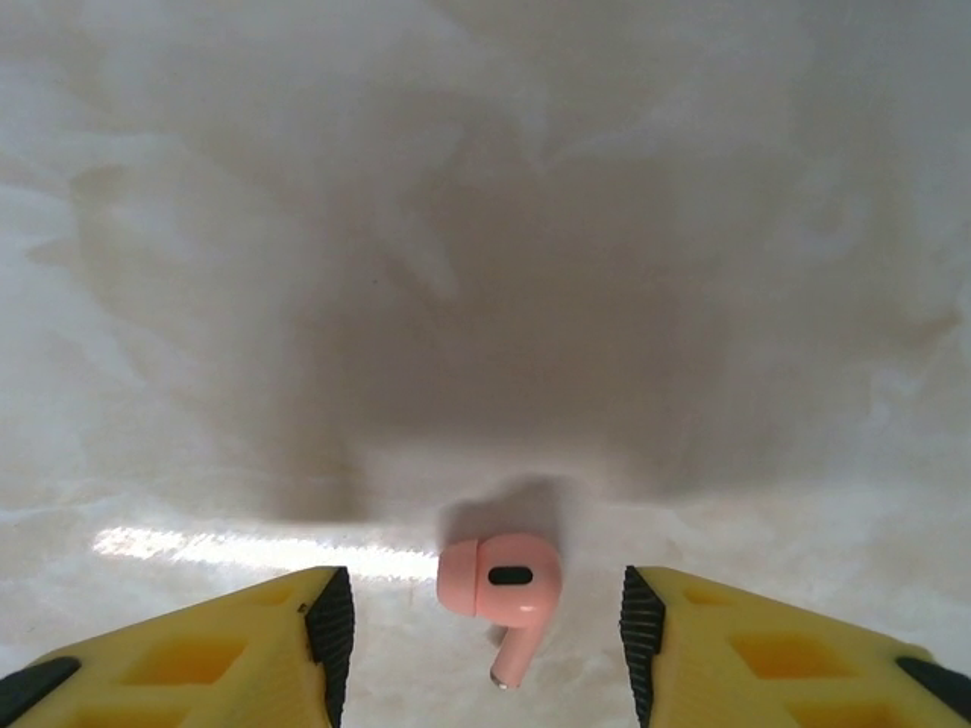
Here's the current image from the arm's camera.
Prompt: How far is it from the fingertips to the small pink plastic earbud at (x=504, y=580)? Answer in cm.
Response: 0.4 centimetres.

